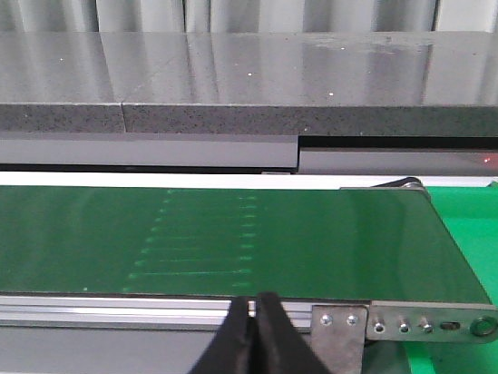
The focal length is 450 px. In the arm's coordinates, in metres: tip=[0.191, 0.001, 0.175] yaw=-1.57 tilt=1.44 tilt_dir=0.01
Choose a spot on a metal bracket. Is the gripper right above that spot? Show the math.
Metal bracket: pixel (337, 326)
Spot straight below the gripper: below the picture
Offset right in the picture ≈ 0.044 m
Offset up in the picture ≈ 0.124 m
Picture right, in the arm's axes = (cos(yaw), sin(yaw)) = (cos(-1.57), sin(-1.57)) = (0.001, -1.000)
Picture up, in the arm's axes = (-sin(yaw), cos(yaw)) = (1.000, 0.001)
Move = offset right × picture right + offset up × picture up = 0.044 × (0.001, -1.000) + 0.124 × (1.000, 0.001) = (0.124, -0.044) m
Goal = tip + move = (0.191, 0.001) + (0.124, -0.044) = (0.315, -0.043) m
Length of the move = √(0.124² + (-0.044)²) = 0.132 m
Lined up (within 0.02 m)? 0.132 ≥ 0.02, so no
